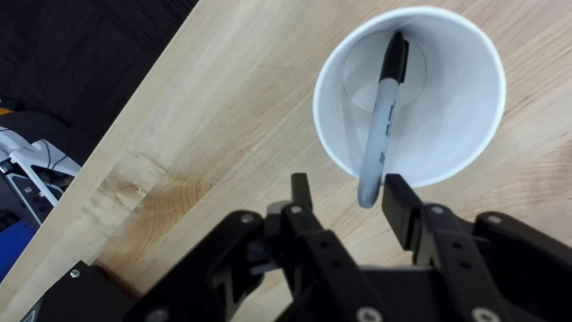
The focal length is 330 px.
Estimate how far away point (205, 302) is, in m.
0.082
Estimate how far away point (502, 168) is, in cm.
27.2
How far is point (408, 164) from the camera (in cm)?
19.0
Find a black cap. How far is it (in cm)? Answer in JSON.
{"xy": [394, 67], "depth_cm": 20.3}
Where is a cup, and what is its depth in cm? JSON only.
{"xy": [449, 106], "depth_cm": 19.9}
